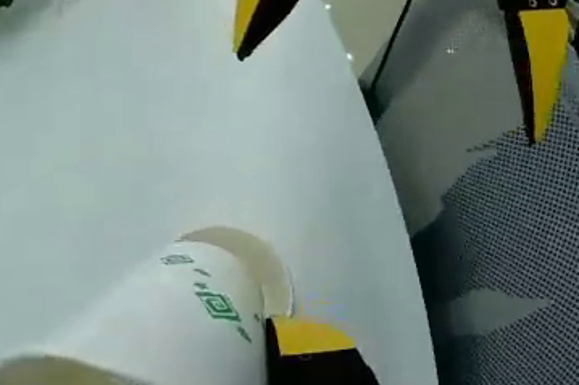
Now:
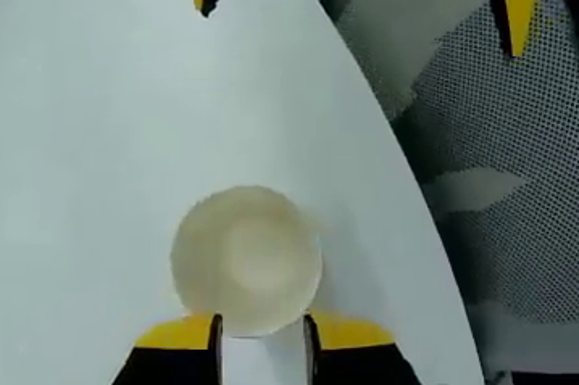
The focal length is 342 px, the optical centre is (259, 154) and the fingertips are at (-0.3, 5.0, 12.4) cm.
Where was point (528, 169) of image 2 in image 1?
[539, 296]
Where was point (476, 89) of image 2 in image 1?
[501, 209]
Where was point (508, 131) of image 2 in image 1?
[526, 255]
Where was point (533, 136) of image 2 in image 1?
[549, 263]
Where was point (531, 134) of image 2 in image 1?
[548, 260]
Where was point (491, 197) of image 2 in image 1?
[496, 321]
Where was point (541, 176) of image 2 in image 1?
[551, 305]
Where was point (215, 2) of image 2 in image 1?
[252, 49]
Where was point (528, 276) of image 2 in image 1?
out of view
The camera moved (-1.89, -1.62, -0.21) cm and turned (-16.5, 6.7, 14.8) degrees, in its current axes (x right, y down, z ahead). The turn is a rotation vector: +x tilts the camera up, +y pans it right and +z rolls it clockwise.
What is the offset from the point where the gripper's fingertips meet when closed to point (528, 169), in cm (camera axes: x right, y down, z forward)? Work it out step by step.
In image 1: (539, 296)
Lens distortion: too large to triangulate
Depth by eye ≈ 21.4 cm
Right of the camera ≈ 21.8 cm
Down from the camera ≈ 1.3 cm
Offset = (right, down, depth) − fingertips = (21.8, 1.3, 21.4) − (-0.3, 5.0, 12.4) = (22.1, -3.7, 9.0) cm
Between the fingers? no
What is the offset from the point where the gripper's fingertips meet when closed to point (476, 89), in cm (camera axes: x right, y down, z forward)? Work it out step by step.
In image 1: (501, 209)
Lens distortion: too large to triangulate
Depth by eye ≈ 24.3 cm
Right of the camera ≈ 18.4 cm
Down from the camera ≈ -5.5 cm
Offset = (right, down, depth) − fingertips = (18.4, -5.5, 24.3) − (-0.3, 5.0, 12.4) = (18.7, -10.5, 11.9) cm
Between the fingers? no
